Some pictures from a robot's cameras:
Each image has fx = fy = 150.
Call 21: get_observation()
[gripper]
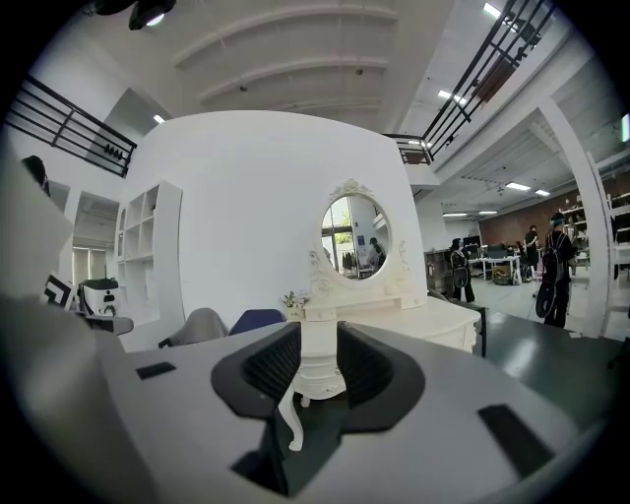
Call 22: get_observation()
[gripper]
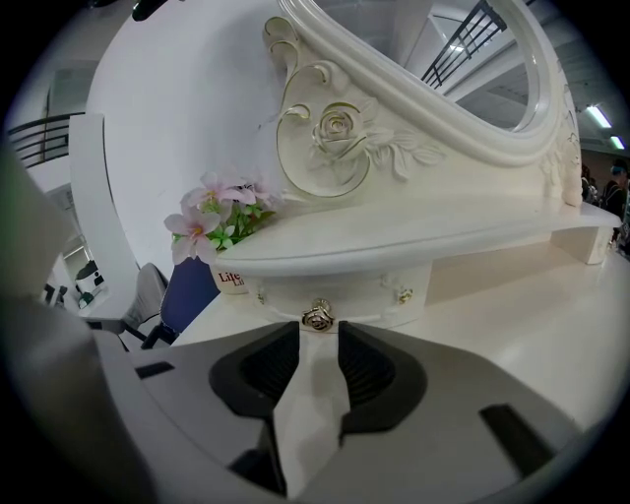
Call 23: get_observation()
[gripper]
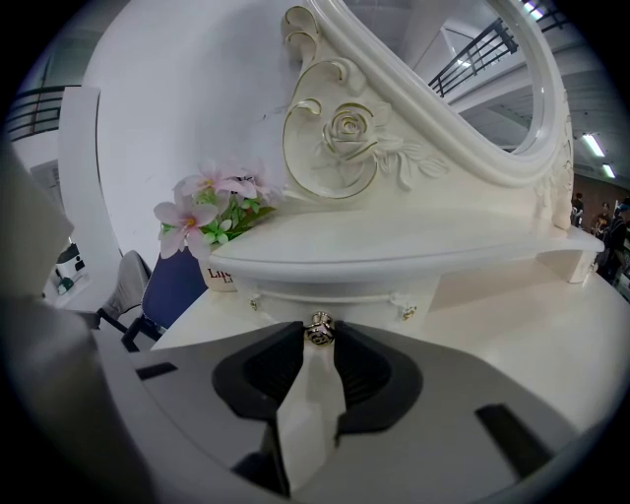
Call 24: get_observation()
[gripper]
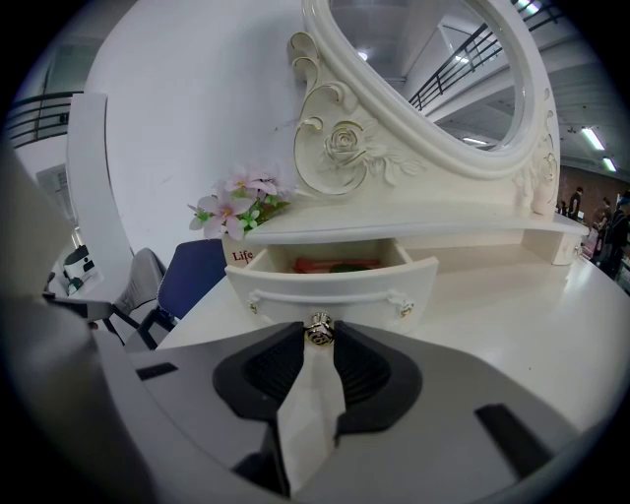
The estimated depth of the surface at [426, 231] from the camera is 120 mm.
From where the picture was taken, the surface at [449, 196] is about 202 mm away.
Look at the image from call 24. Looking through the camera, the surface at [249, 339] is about 76 mm away.
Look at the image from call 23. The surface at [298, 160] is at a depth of 172 mm.
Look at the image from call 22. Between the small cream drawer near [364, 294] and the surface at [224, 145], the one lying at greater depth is the surface at [224, 145].
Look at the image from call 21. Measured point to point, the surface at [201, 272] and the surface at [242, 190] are 748 mm apart.
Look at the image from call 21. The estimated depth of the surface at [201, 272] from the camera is 1041 mm.
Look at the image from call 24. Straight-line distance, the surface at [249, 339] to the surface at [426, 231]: 164 mm.
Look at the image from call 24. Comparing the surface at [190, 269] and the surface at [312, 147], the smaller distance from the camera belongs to the surface at [312, 147].
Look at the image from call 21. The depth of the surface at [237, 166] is 1078 mm.
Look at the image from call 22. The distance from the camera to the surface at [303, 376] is 102 mm.
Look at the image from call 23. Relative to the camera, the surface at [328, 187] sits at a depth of 182 mm.
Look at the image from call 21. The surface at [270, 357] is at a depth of 70 mm.
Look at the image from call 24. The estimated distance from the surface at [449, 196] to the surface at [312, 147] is 252 mm.
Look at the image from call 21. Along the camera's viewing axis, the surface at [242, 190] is 1060 mm out.
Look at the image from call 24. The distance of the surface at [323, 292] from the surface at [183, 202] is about 500 mm.
